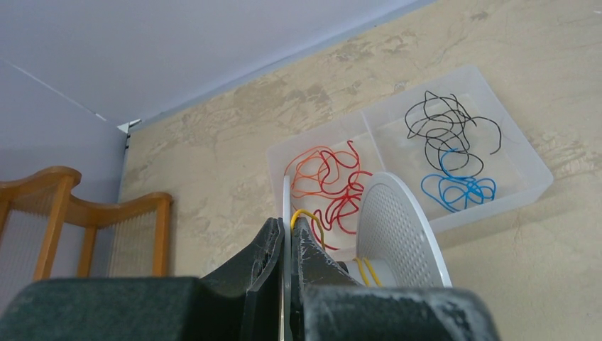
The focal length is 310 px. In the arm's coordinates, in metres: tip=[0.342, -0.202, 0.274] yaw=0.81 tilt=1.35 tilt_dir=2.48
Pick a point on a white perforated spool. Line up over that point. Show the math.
White perforated spool: at (395, 237)
Going straight down, the gripper lands at: (378, 292)
Error right in the image ≈ 0.045 m
Error up in the image ≈ 0.001 m
Image right, in the arm's axes = (cos(yaw), sin(yaw)) = (cos(0.81), sin(0.81)) = (0.689, 0.724)
Image up, in the arm's axes = (-sin(yaw), cos(yaw)) = (-0.724, 0.689)
Move = error right × image right + error up × image up = 0.045 × (0.689, 0.724) + 0.001 × (-0.724, 0.689) = (0.030, 0.033) m
Goal = tip + move = (0.342, -0.202) + (0.030, 0.033) = (0.372, -0.169) m
Distance to move = √(0.030² + 0.033²) = 0.045 m
Already lined up (within 0.02 m)? 0.045 ≥ 0.02, so no
